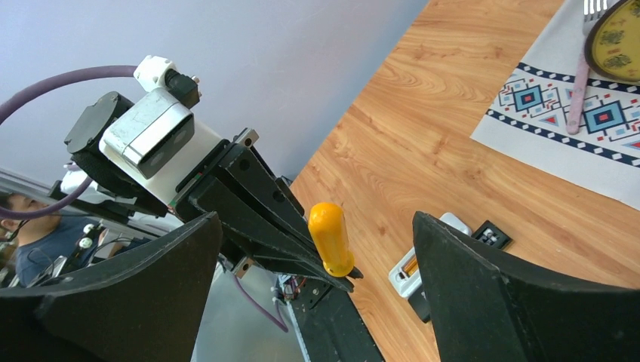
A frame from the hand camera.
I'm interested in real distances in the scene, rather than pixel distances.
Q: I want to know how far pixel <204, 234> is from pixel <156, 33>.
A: 68.2 centimetres
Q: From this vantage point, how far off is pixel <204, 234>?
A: 12.3 centimetres
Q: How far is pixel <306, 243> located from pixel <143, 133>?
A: 12.1 centimetres
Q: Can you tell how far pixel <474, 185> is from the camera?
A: 45.5 centimetres
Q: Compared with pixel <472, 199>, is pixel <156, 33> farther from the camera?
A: yes
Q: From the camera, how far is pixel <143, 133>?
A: 16.4 centimetres
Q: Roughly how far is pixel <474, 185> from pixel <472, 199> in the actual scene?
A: 2.1 centimetres
